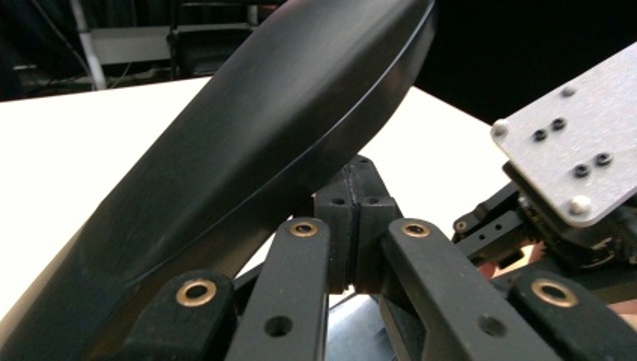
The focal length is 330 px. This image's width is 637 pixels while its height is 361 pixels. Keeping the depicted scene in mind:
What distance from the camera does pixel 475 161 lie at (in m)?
0.40

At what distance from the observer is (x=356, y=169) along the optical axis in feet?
0.36

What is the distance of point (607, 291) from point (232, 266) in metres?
0.15

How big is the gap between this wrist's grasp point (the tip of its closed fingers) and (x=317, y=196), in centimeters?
2.7

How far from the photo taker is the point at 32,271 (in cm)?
22.2

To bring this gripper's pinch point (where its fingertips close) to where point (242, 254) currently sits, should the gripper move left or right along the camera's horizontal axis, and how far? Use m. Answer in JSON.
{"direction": "left", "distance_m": 0.030}

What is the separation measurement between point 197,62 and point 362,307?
3.742ft

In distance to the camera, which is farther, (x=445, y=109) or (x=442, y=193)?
(x=445, y=109)

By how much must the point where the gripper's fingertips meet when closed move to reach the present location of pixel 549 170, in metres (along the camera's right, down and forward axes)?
(0.077, -0.011, 0.008)

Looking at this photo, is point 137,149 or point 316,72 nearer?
point 316,72

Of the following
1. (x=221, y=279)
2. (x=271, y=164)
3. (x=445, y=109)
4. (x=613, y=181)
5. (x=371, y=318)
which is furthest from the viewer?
(x=445, y=109)

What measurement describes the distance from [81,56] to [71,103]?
1.65 metres

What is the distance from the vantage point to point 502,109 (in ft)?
3.40

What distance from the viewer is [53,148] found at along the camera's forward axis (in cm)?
32.9

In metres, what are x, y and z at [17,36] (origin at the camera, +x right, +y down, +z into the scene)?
(-1.414, -0.675, 1.525)

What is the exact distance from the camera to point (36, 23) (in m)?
1.52

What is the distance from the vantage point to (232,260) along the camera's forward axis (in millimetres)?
87

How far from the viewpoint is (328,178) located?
0.09m

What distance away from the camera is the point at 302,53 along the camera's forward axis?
0.09 m

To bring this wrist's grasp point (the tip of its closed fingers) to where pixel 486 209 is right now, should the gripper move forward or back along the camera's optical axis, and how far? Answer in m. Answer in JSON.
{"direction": "forward", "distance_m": 0.072}

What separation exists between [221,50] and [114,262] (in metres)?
1.28

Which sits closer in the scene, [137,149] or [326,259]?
[326,259]

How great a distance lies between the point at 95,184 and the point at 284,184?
28.6cm

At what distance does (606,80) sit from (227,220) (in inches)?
5.77

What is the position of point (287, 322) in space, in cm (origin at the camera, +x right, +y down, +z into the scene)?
(-0.5, 2.2, 5.1)

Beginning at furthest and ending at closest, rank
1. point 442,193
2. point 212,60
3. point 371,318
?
point 212,60 → point 442,193 → point 371,318

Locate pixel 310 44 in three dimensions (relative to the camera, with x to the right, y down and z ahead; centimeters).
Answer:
(-0.2, -3.6, 8.6)
